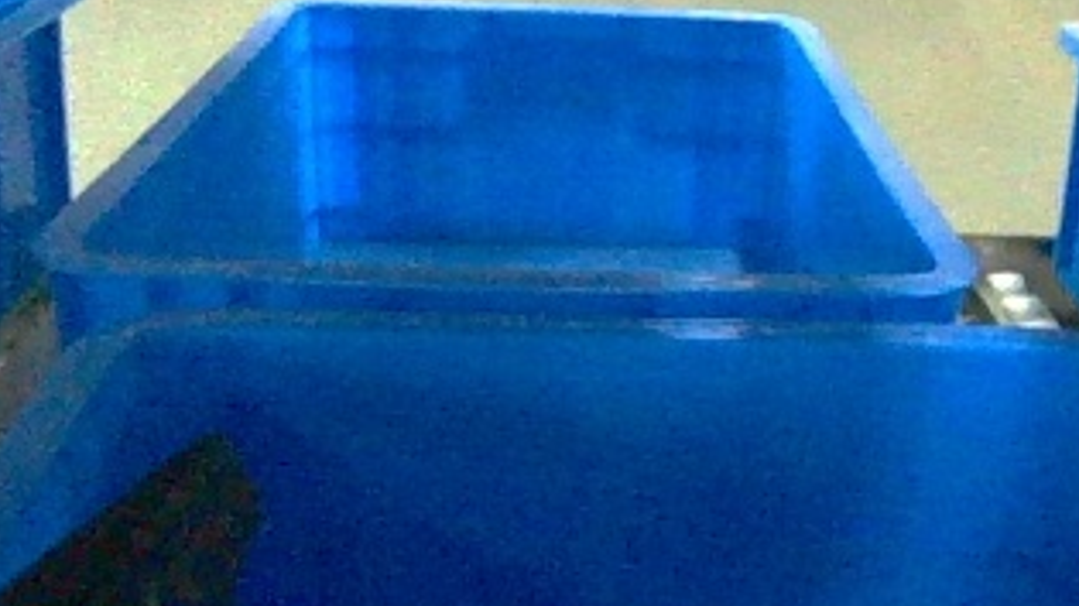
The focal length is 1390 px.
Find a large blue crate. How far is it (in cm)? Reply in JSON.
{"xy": [381, 155], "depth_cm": 87.4}
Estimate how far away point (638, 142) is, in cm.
88.7
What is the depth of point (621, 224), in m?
0.908
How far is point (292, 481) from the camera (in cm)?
44.0
